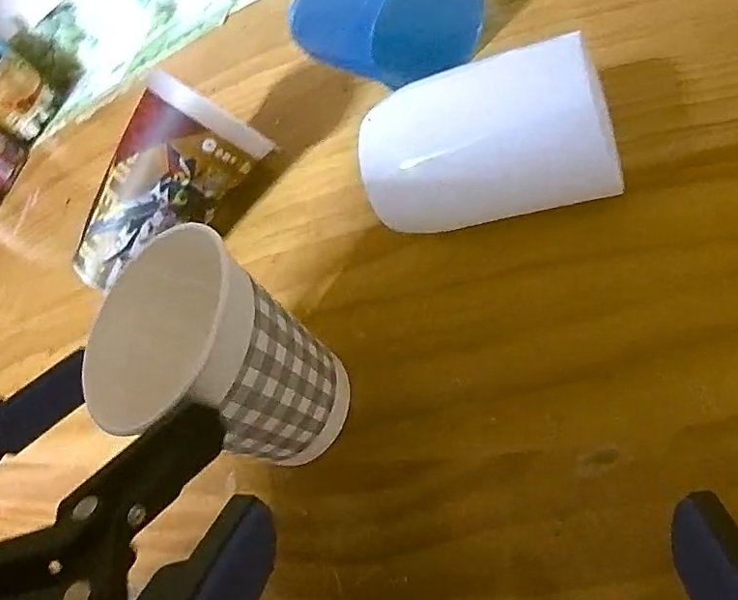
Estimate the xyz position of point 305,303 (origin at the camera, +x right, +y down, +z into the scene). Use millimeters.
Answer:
(-29, 2, 271)

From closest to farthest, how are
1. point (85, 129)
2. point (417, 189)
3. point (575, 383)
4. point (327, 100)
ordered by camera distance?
point (575, 383)
point (417, 189)
point (327, 100)
point (85, 129)

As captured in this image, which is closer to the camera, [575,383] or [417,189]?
[575,383]

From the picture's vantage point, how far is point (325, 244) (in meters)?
0.282

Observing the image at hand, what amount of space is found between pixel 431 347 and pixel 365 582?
91 millimetres

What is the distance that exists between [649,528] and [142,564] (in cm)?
23.0

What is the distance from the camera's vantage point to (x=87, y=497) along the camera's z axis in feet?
0.430

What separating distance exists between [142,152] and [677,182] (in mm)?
237

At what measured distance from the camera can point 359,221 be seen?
0.276 meters

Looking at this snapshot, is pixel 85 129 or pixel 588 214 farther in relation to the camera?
pixel 85 129

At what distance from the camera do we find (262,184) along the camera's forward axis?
331 mm

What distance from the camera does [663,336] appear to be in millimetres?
181

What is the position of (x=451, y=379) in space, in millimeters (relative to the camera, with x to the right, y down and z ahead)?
(30, 29, 216)

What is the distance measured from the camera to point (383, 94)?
315mm

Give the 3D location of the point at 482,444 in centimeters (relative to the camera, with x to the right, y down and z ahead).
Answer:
(3.8, 5.0, 19.8)

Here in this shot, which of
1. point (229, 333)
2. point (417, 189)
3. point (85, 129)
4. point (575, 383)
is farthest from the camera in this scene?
point (85, 129)

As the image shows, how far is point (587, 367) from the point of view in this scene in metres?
0.191

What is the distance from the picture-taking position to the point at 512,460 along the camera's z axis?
19.0 cm

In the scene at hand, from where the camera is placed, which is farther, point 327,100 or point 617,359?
point 327,100

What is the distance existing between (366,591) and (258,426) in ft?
0.231

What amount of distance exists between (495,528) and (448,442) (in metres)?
0.035

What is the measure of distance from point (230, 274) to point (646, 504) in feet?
0.469

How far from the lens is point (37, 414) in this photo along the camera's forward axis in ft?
0.647
